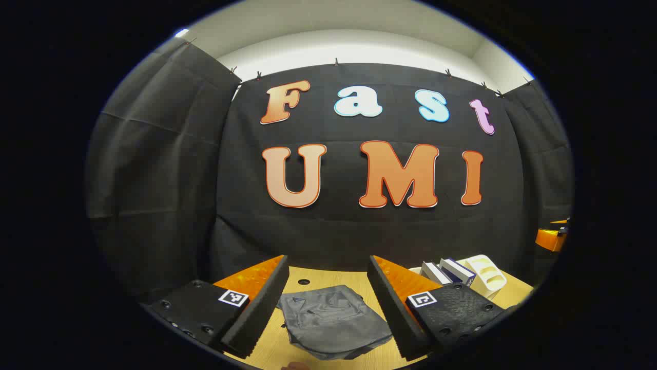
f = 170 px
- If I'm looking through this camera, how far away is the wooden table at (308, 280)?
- Approximately 664 millimetres.
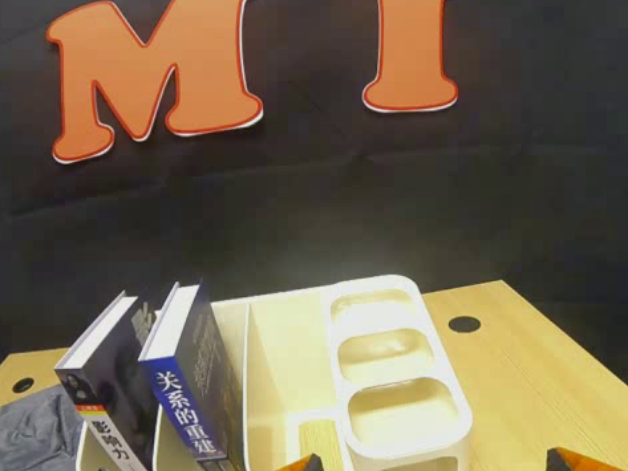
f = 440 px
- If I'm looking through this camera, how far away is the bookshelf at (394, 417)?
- Approximately 302 millimetres.
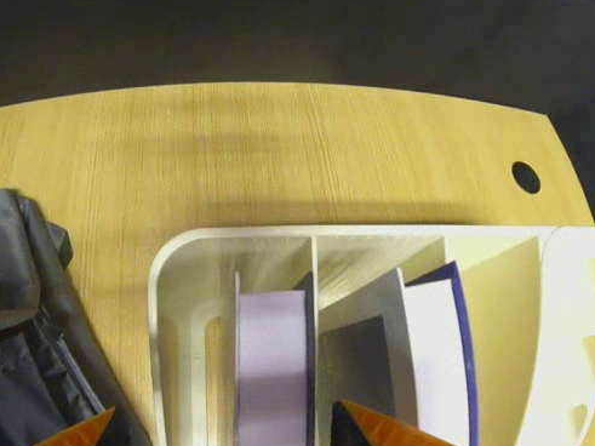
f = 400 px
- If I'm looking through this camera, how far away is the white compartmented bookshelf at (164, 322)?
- Approximately 206 millimetres.
